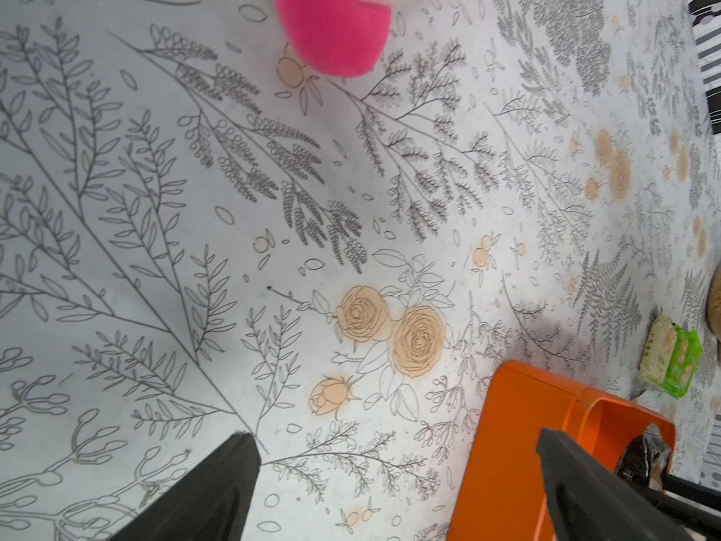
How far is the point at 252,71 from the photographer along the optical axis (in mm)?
122

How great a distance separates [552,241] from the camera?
0.737 ft

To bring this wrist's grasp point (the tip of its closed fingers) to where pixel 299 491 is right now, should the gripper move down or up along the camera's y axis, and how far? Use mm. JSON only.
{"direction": "down", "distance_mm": 47}

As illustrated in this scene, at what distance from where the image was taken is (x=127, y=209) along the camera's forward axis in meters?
0.110

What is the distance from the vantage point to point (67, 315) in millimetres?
106

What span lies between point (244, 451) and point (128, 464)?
5.6 cm

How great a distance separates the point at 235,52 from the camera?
0.119 metres

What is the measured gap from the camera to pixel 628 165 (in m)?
0.273

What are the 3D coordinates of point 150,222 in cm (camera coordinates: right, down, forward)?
(-7.2, -1.6, 11.3)

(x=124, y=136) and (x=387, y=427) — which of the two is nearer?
(x=124, y=136)

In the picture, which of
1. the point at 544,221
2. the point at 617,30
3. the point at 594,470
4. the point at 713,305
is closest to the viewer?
the point at 594,470

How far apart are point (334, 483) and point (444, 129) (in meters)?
0.185

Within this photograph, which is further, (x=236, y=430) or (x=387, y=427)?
(x=387, y=427)

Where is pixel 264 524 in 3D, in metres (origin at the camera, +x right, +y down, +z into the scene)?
(-0.042, 0.107, 0.140)

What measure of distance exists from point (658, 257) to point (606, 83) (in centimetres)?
21.2

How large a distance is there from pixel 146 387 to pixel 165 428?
1.7 cm

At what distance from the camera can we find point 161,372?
118 mm

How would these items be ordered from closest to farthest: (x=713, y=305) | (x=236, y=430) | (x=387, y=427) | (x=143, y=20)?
(x=143, y=20) → (x=236, y=430) → (x=387, y=427) → (x=713, y=305)

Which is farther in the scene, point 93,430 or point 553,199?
point 553,199

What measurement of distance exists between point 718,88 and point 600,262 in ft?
1.112

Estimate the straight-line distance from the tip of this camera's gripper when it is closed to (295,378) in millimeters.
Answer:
60

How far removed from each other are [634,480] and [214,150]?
28.4 centimetres

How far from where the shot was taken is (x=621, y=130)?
0.262 meters

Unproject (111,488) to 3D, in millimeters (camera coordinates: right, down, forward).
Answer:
(-86, 71, 115)

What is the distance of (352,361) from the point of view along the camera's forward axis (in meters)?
0.153

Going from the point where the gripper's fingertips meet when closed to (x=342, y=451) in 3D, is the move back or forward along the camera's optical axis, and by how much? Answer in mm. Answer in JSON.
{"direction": "forward", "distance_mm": 60}

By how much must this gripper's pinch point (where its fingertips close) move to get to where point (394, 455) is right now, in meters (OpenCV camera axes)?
(0.011, 0.048, 0.076)
